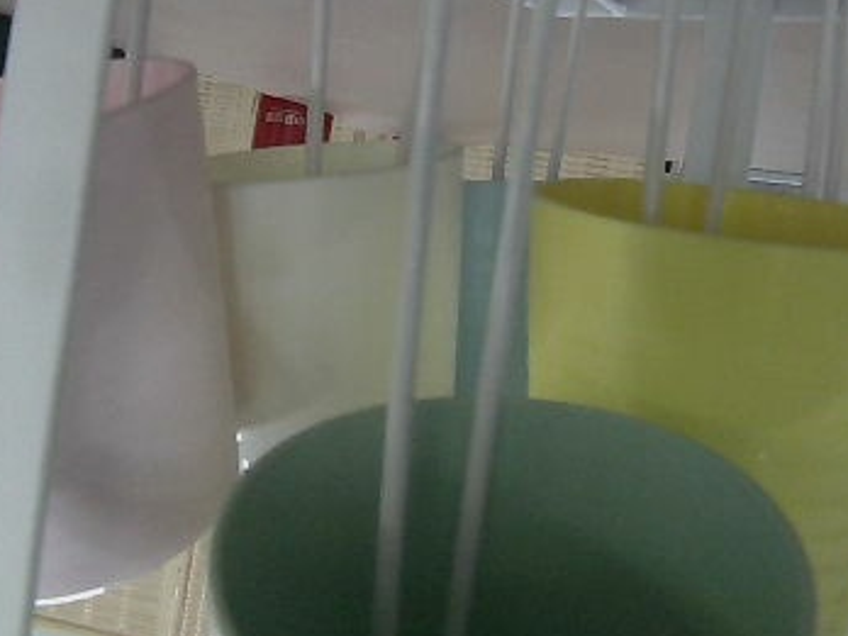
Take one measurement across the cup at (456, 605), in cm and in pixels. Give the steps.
Actual size: about 7.7 cm
Endpoints: (215, 605), (812, 605)
Size in pixels = 812 - 215 = 597 px
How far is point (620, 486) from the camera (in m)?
0.177
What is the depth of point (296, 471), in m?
0.173
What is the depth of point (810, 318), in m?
0.170
